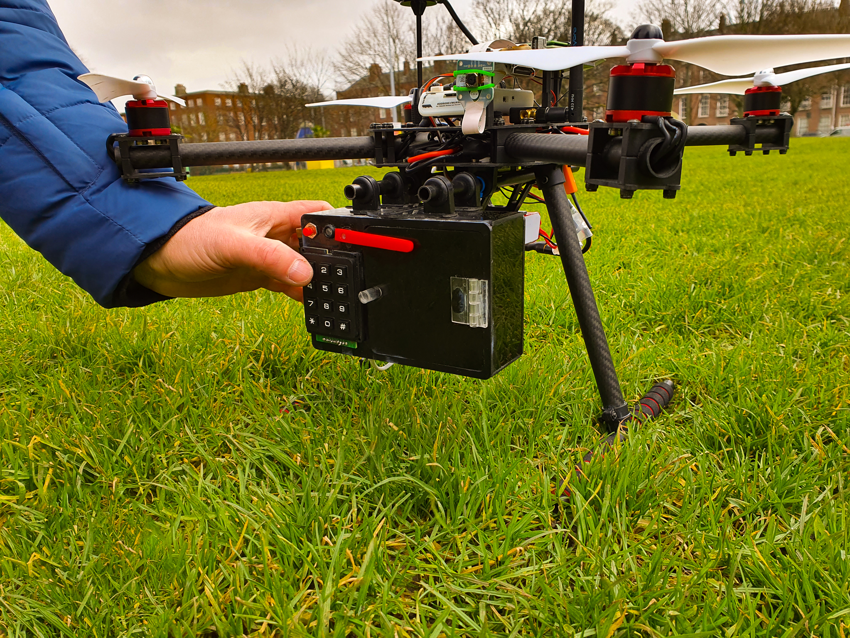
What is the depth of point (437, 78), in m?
0.47
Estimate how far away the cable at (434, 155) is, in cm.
47.0
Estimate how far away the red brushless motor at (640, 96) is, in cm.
27.5
